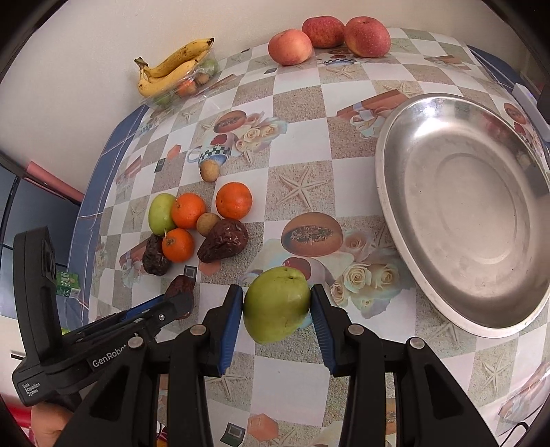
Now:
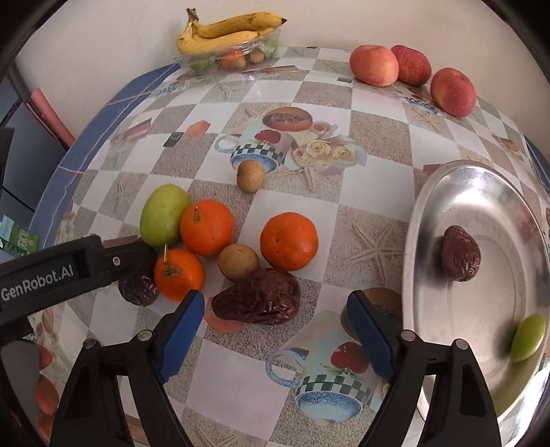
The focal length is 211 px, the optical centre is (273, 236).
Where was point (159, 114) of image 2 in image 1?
[145, 150]
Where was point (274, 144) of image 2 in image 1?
[223, 144]
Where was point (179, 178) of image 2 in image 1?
[169, 189]
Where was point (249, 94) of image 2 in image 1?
[202, 112]
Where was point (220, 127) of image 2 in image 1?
[187, 146]
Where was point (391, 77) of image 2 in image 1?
[304, 51]
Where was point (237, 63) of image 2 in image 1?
[189, 89]
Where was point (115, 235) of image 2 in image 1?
[138, 242]
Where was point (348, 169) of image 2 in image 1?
[273, 140]
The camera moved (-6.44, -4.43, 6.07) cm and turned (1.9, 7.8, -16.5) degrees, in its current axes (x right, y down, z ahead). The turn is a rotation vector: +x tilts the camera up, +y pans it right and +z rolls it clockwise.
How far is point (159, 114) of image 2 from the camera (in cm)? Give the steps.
Same point in image 1: (145, 150)
Lens distortion: too large to triangulate
Depth: about 24.8 cm
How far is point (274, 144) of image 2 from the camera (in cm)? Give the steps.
Same point in image 1: (223, 144)
Lens distortion: too large to triangulate
Depth: about 18.8 cm
